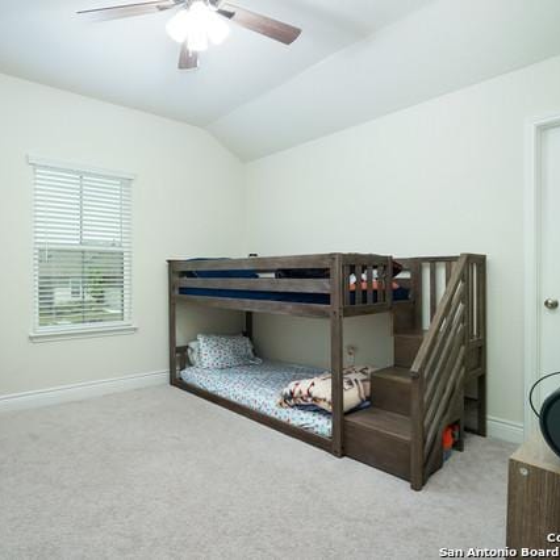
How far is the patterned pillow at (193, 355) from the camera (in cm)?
391.0
